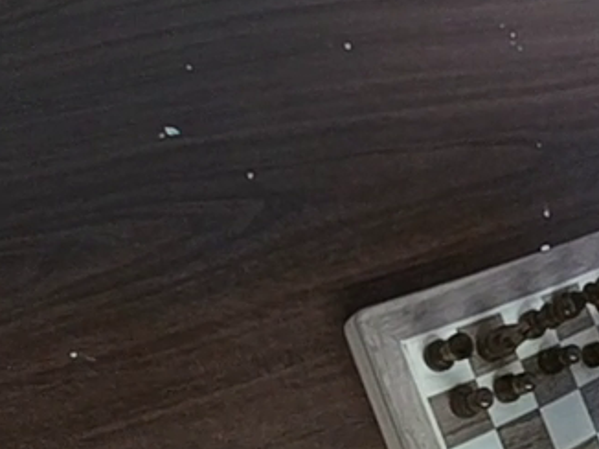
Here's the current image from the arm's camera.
distance camera the spot at column 555, row 57
In centimetres, please. Tell me briefly.
About 45.7 centimeters.

distance camera the spot at column 94, row 26
In centimetres, please. Tell me briefly.
About 38.3 centimeters.

distance camera the spot at column 153, row 300
In centimetres, please. Tell me briefly.
About 32.7 centimeters.

distance camera the spot at column 568, row 157
In centimetres, please. Tell me briefly.
About 42.0 centimeters.

distance camera the spot at column 471, row 17
In centimetres, please. Tell me briefly.
About 45.3 centimeters.

distance camera the spot at column 329, row 109
In centimetres, please. Tell me briefly.
About 39.4 centimeters.

How far does the camera sit from the spot at column 195, row 34, in centimetres? Tell me briefly.
That's 39.6 centimeters.

